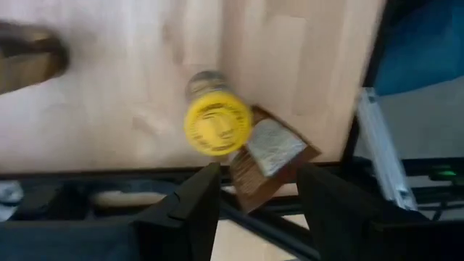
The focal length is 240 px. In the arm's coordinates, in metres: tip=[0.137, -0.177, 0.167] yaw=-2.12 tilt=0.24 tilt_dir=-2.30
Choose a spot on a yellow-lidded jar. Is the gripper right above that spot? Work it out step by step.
Yellow-lidded jar: at (218, 118)
Going straight down, the gripper lands at: (227, 125)
Error right in the picture ≈ -0.006 m
Error up in the picture ≈ 0.006 m
Picture right, in the arm's axes = (cos(yaw), sin(yaw)) = (cos(-2.12), sin(-2.12)) = (-0.522, -0.853)
Picture up, in the arm's axes = (-sin(yaw), cos(yaw)) = (0.853, -0.522)
Move = error right * picture right + error up * picture up = -0.006 * (-0.522, -0.853) + 0.006 * (0.853, -0.522) = (0.008, 0.002) m
Target = tip + move = (0.137, -0.177) + (0.008, 0.002) = (0.145, -0.175) m
Distance to move = sqrt(0.008^2 + 0.002^2) = 0.008 m
Lined up (within 0.02 m)? 0.008 < 0.02, so yes
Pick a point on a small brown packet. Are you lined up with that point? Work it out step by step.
Small brown packet: at (278, 151)
Going straight down, the gripper lands at: (227, 125)
Error right in the picture ≈ 0.046 m
Error up in the picture ≈ -0.031 m
Picture right, in the arm's axes = (cos(yaw), sin(yaw)) = (cos(-2.12), sin(-2.12)) = (-0.522, -0.853)
Picture up, in the arm's axes = (-sin(yaw), cos(yaw)) = (0.853, -0.522)
Move = error right * picture right + error up * picture up = 0.046 * (-0.522, -0.853) + (-0.031) * (0.853, -0.522) = (-0.050, -0.023) m
Target = tip + move = (0.137, -0.177) + (-0.050, -0.023) = (0.087, -0.200) m
Distance to move = sqrt((-0.050)^2 + (-0.023)^2) = 0.055 m
Lined up (within 0.02 m)? 0.055 >= 0.02, so no
